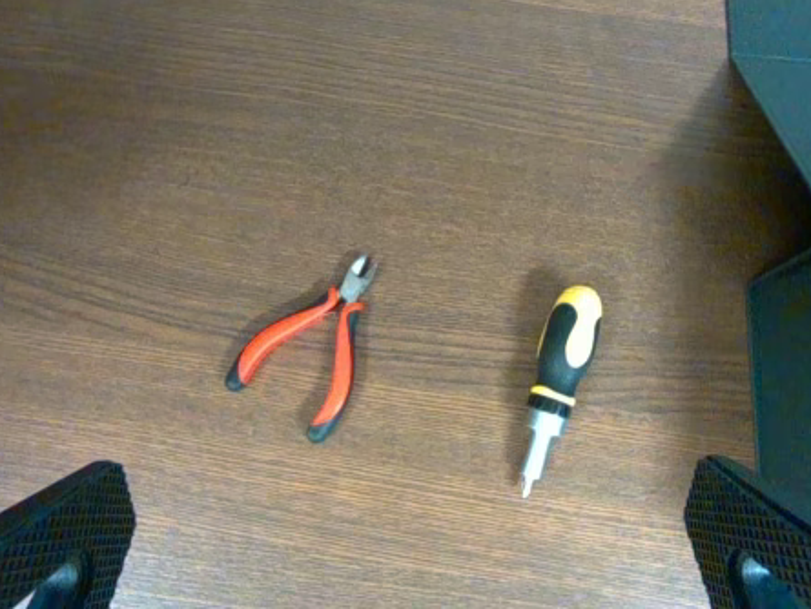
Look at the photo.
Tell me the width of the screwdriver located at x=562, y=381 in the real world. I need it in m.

About 0.023 meters

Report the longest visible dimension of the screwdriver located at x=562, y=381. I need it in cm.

About 12.1 centimeters

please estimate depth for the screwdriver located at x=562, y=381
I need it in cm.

About 32.0 centimeters

